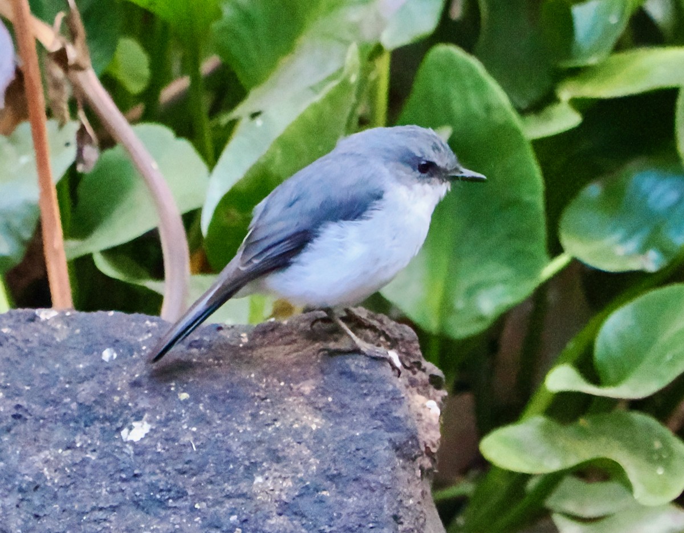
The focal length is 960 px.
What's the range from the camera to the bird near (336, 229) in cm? Approximately 31.2 centimetres.
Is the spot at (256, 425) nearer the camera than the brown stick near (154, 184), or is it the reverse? the spot at (256, 425)
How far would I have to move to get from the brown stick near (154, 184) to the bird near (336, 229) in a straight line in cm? The distance is about 8.9 centimetres.
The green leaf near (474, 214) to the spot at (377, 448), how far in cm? Somewhere around 13.0 centimetres.
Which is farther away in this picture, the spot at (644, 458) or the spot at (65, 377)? The spot at (644, 458) sits farther back.
